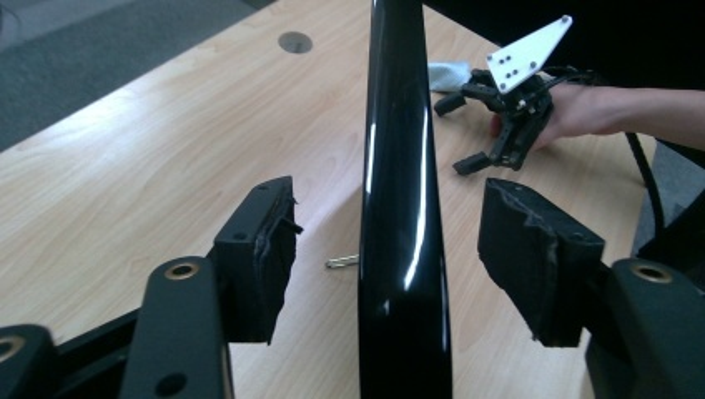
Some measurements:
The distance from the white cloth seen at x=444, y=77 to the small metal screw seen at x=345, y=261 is 12 in.
